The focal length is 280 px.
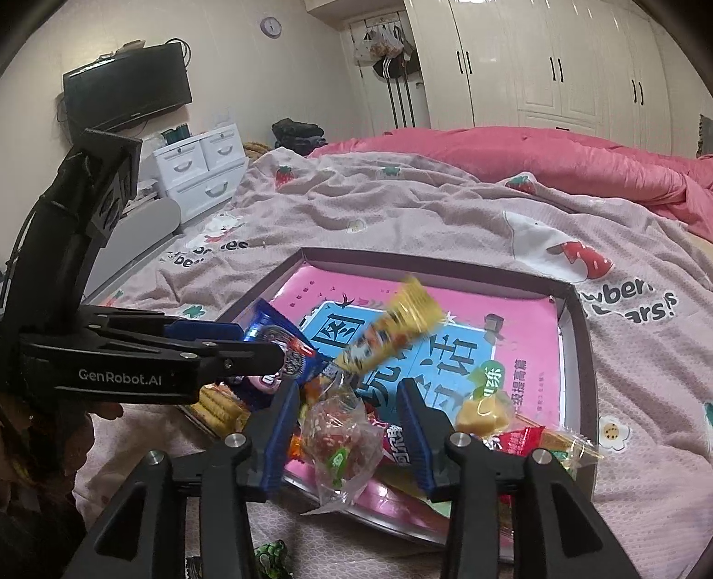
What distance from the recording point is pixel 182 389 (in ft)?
0.285

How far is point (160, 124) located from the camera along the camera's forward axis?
1140mm

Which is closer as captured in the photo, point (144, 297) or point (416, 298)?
point (416, 298)

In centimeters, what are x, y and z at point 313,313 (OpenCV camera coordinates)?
(-4.1, 2.4, 27.3)

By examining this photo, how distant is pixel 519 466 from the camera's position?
6.1 cm

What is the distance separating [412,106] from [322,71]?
3.448 ft

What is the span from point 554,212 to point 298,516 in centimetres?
44.9

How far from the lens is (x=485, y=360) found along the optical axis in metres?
0.193

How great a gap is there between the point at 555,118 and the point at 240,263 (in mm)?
2570

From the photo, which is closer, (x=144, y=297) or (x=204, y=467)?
(x=204, y=467)

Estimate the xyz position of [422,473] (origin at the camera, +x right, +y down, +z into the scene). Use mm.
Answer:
(19, 53, 68)

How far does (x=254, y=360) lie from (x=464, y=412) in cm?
11.7

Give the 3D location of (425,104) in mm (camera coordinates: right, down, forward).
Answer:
(752, -2028, 2528)

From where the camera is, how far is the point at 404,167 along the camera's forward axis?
0.543 metres

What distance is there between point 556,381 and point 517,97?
2522 millimetres

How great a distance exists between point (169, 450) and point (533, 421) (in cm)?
26.6

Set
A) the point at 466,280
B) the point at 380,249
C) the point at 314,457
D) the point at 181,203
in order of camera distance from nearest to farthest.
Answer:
the point at 314,457, the point at 466,280, the point at 380,249, the point at 181,203

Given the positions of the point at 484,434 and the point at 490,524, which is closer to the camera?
the point at 490,524

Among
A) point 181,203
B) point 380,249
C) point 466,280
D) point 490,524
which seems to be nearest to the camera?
point 490,524

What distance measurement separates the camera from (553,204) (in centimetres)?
36.6

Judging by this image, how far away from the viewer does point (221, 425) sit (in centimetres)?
13.8

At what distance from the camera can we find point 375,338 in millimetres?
148

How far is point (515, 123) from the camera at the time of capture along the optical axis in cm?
178.6
